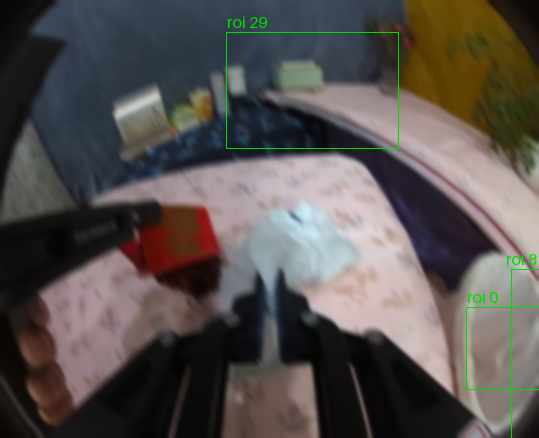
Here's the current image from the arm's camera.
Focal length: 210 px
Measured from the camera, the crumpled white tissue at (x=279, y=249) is 15.3 cm away.
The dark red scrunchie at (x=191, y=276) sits 19.4 cm from the camera.
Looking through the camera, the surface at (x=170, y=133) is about 62.9 cm away.
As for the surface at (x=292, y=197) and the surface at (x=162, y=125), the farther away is the surface at (x=162, y=125).
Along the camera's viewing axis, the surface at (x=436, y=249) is 47.6 cm out.
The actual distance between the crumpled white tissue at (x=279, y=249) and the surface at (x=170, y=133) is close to 69.2 cm.
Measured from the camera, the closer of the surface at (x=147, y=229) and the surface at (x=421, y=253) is the surface at (x=147, y=229).
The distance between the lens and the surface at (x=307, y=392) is 13.1 cm.
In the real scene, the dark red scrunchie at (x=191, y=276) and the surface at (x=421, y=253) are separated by 65.6 cm, point to point.
